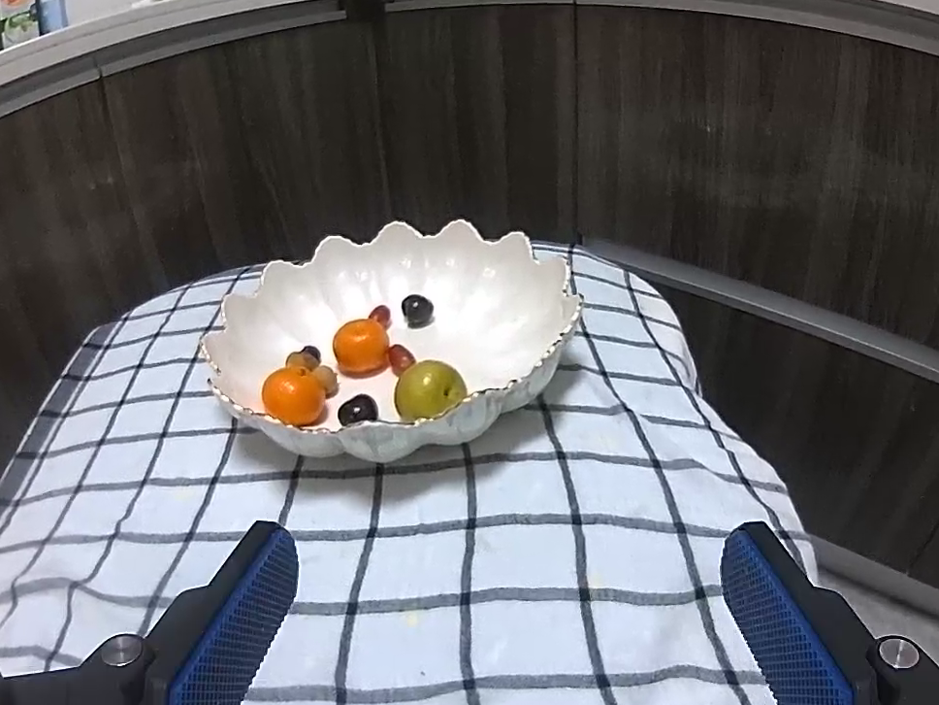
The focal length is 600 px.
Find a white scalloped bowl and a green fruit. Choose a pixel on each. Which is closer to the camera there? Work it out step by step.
White scalloped bowl: at (508, 312), depth ≈ 50.7 cm
Green fruit: at (428, 390), depth ≈ 38.0 cm
Comparison: 38.0 < 50.7
Answer: green fruit
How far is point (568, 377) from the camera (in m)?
0.455
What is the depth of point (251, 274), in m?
0.641
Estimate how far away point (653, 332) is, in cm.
50.3
